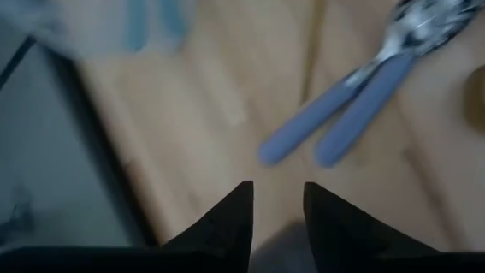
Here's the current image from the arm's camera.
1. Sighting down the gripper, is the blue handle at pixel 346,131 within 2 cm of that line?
No
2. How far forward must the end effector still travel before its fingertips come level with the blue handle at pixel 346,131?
About 7.5 cm
